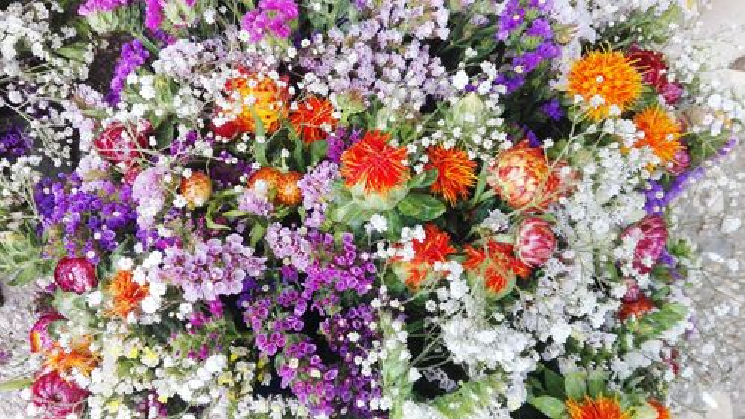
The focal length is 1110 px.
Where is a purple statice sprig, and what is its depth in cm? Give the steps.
Pixel: (125, 69)
Endpoints: (109, 103), (139, 41)
Size in the image = √((139 - 109)² + (103 - 41)²) = 69 px
Actual size ≈ 4.2 cm
Distance from the camera = focal length · actual size / size in the image = 1110 · 4.2 / 69 = 67.6 cm
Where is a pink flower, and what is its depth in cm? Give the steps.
Pixel: (647, 240)
Endpoints: (641, 272), (654, 213)
Size in the image = √((654 - 641)² + (272 - 213)²) = 60 px
Actual size ≈ 3.6 cm
Distance from the camera = focal length · actual size / size in the image = 1110 · 3.6 / 60 = 66.6 cm
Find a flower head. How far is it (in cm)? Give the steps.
Pixel: (605, 82)
Endpoints: (569, 73), (641, 91)
Size in the image = √((641 - 569)² + (91 - 73)²) = 74 px
Actual size ≈ 4.3 cm
Distance from the camera = focal length · actual size / size in the image = 1110 · 4.3 / 74 = 64.5 cm
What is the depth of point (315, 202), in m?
0.616
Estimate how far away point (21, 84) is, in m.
0.736
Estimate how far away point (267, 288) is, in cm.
61.9
